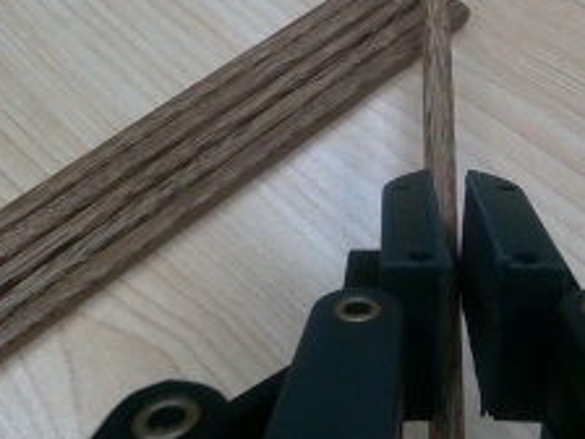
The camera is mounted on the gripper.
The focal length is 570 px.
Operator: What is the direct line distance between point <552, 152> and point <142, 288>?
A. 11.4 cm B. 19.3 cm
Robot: A. 11.4 cm
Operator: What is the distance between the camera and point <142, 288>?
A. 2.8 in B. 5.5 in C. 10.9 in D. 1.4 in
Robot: B. 5.5 in
